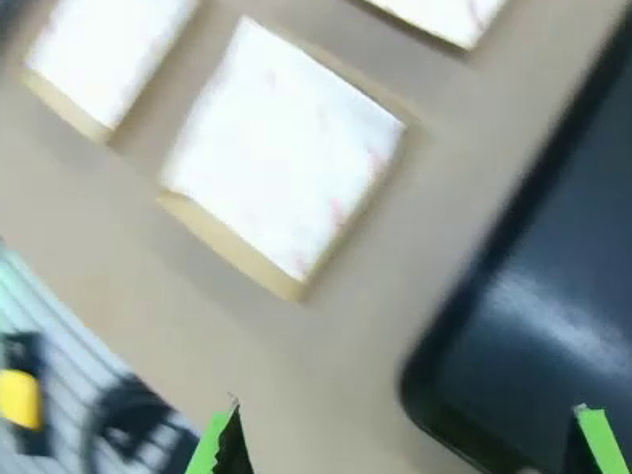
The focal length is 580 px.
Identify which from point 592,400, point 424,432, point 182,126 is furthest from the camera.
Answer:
point 182,126

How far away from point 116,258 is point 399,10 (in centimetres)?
28.6

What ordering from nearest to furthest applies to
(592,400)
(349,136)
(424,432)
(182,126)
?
(592,400) → (424,432) → (349,136) → (182,126)

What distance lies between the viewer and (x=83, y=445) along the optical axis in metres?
0.613

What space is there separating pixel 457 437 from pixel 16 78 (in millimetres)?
500

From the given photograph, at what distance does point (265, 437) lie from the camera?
1.309ft

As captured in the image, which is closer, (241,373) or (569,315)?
(569,315)

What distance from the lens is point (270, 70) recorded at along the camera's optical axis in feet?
1.317

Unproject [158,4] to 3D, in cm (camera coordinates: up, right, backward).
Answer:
(19.8, -13.8, -46.2)

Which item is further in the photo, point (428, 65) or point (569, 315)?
point (428, 65)

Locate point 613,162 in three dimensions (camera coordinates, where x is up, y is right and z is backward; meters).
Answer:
(0.051, 0.191, -0.341)

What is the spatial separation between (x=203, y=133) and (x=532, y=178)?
22.6 centimetres

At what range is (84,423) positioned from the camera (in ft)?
2.021

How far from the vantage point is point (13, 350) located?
2.107 feet

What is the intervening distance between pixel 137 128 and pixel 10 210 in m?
0.157

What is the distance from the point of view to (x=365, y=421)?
1.242ft

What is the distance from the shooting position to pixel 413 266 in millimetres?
379

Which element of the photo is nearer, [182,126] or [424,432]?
[424,432]

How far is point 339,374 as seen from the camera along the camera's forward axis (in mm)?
387

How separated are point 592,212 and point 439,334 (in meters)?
0.126

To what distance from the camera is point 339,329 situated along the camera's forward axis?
0.390 m

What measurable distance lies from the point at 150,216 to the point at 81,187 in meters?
0.079

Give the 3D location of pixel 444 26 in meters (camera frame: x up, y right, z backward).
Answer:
(0.150, 0.087, -0.388)
